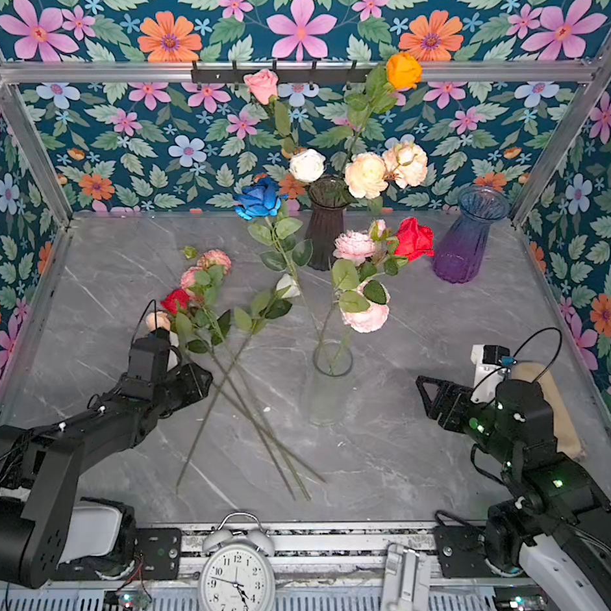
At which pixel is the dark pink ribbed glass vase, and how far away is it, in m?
(326, 197), 0.930 m
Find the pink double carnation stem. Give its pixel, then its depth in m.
(363, 301), 0.640 m
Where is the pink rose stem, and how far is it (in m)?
(262, 84), 0.845 m
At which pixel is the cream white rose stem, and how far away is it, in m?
(277, 300), 1.027 m
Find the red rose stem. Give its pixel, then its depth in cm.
(414, 240), 59.5 cm
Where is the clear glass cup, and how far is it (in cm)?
(332, 363), 78.9 cm
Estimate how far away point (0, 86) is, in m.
0.94
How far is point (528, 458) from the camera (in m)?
0.60
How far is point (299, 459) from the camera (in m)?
0.85
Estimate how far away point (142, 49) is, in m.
0.93
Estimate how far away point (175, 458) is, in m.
0.85
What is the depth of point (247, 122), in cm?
105.2
